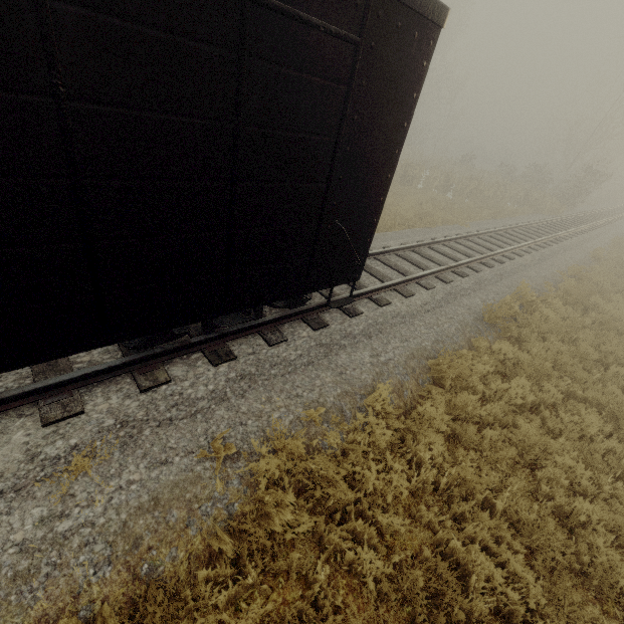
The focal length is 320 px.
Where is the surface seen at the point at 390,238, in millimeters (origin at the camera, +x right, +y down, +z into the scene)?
(2987, -2779, 12289)

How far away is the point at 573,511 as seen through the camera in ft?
15.0

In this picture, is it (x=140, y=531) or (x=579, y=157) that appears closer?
(x=140, y=531)

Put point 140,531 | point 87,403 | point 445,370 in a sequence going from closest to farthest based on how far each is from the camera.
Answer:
point 140,531 < point 87,403 < point 445,370

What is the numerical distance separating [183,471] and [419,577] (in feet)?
9.28

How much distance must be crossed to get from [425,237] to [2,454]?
514 inches

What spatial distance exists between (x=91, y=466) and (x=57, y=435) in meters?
0.55

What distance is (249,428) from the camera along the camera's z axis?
171 inches

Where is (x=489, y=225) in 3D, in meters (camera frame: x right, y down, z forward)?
(9.54, -4.61, 17.32)

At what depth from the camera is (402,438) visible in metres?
5.29

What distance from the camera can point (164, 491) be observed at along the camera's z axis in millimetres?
3524

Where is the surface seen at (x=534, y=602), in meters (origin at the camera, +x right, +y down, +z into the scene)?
(2.49, 3.27, 3.58)

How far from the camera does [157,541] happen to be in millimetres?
3258

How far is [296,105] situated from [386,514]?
15.5 feet

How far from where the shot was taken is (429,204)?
18822 millimetres

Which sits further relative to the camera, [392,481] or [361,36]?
[392,481]

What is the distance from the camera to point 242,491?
3.84m

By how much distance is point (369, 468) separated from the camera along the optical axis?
178 inches

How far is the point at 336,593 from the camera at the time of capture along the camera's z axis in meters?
3.49

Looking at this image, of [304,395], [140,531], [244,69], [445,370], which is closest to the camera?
[244,69]

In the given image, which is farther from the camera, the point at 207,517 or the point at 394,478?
the point at 394,478

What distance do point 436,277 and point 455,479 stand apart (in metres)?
6.32
